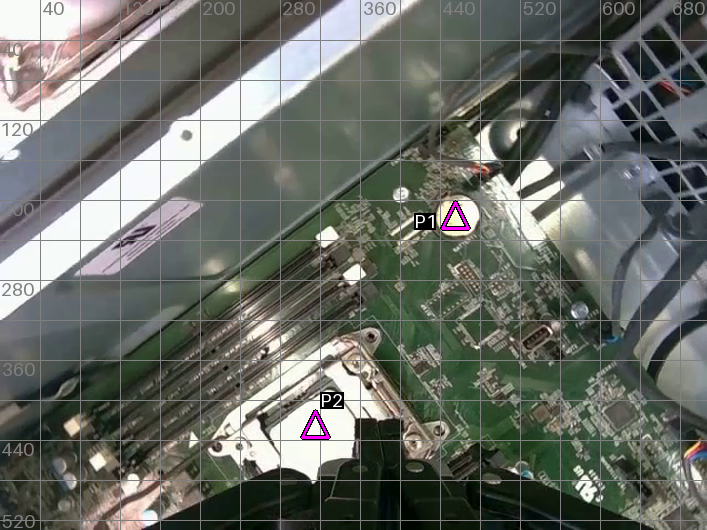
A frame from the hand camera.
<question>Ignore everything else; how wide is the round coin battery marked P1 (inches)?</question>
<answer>approximately 0.9in</answer>
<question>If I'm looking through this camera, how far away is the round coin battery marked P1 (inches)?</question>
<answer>approximately 8.0in</answer>
